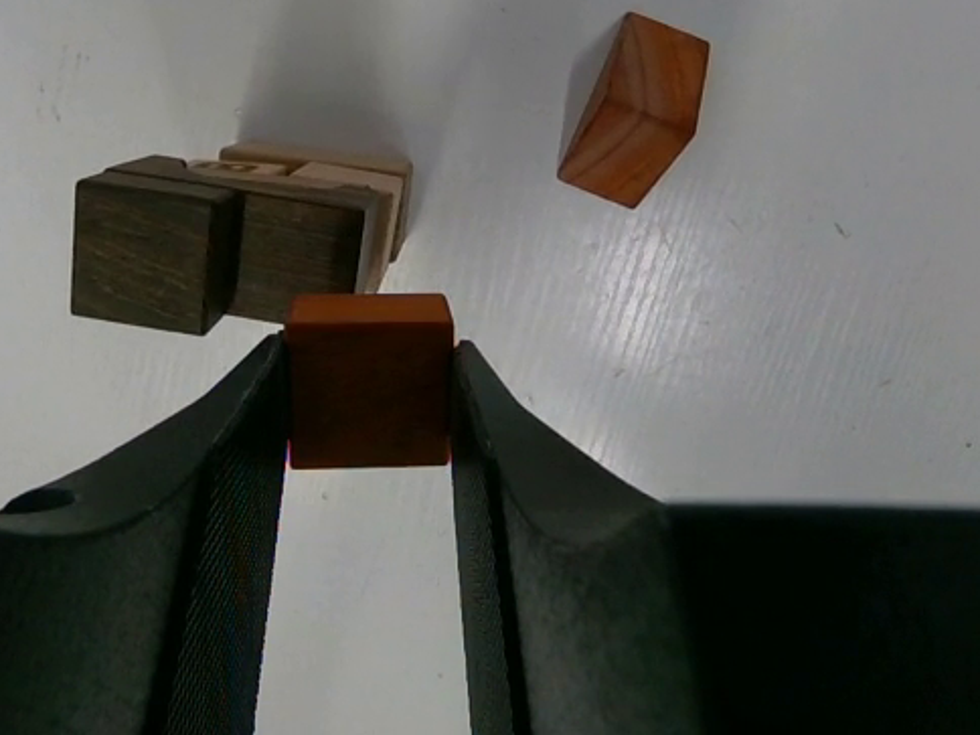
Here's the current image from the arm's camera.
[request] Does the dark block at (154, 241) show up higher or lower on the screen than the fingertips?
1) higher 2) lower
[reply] 1) higher
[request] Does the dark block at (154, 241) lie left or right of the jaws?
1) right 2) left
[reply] 2) left
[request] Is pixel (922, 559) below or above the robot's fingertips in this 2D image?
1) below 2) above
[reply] 1) below
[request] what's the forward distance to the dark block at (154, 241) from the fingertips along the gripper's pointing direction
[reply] 2.4 centimeters
